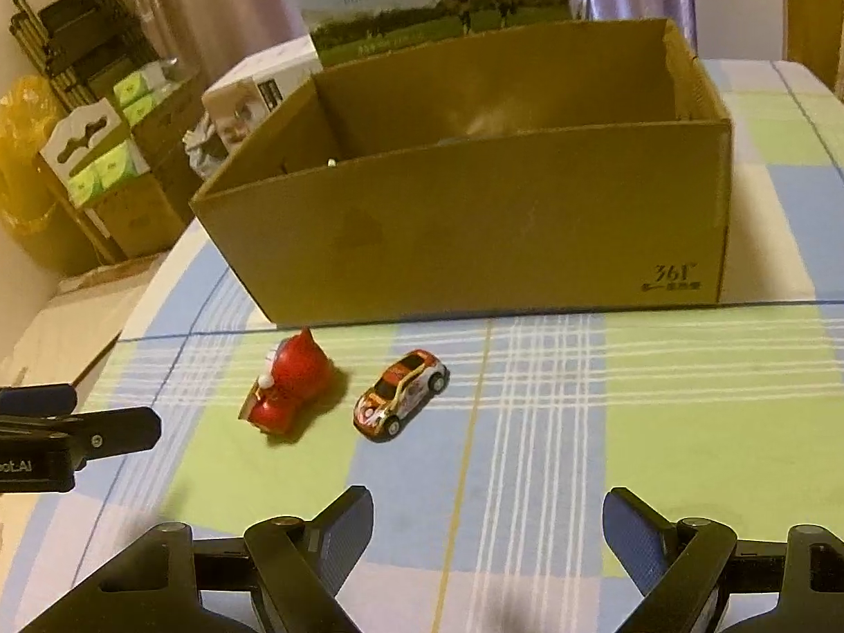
Suppose a life-size photo of the toy car at (399,392) is scaled to the real-world size of the box at (488,234). Does it get reduced?
Answer:
No
Could the robot's hand more easily wrap fully around the toy car at (399,392) than around the box at (488,234)?
Answer:
Yes
